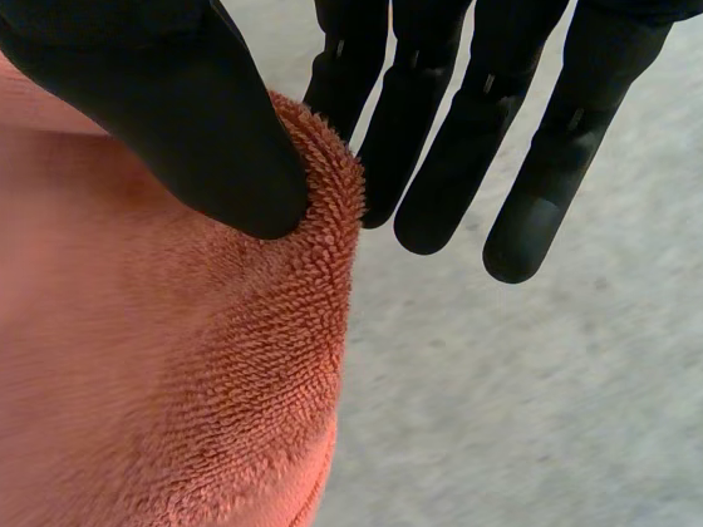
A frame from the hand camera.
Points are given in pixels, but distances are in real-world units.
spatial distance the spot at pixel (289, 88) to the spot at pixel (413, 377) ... 38 cm.
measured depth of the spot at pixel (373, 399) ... 57 cm.
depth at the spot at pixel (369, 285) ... 59 cm.
